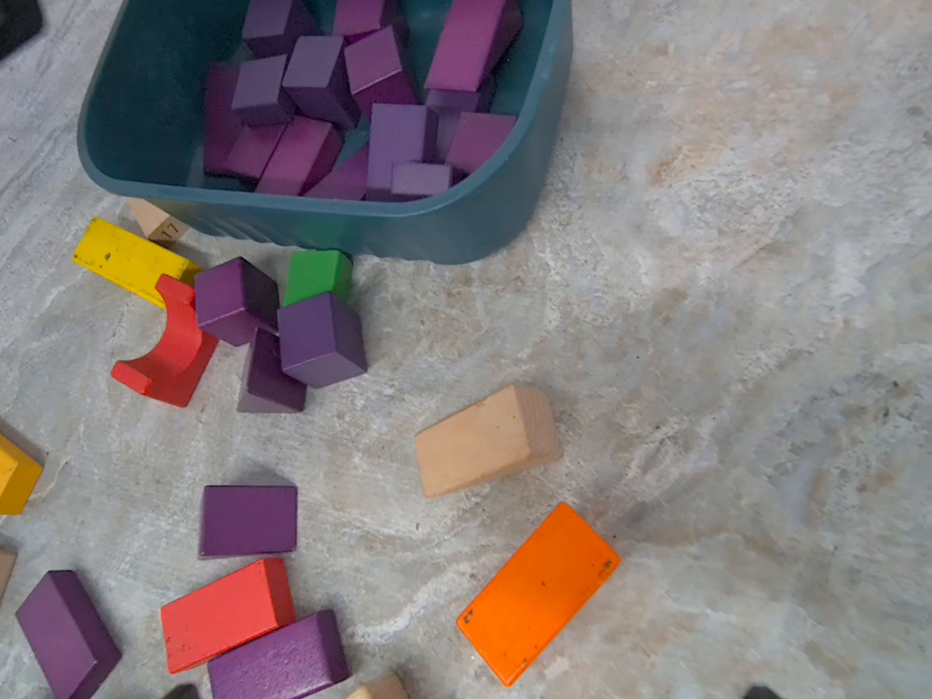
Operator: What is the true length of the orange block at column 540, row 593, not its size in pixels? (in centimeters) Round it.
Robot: About 6 centimeters
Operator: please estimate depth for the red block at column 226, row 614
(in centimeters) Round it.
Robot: About 26 centimeters
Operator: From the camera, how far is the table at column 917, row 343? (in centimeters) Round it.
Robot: About 22 centimeters
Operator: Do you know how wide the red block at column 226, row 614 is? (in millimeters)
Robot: About 31 millimeters
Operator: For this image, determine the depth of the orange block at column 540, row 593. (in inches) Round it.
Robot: About 8 inches
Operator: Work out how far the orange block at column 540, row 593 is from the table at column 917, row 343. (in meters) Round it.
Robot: About 0.18 meters
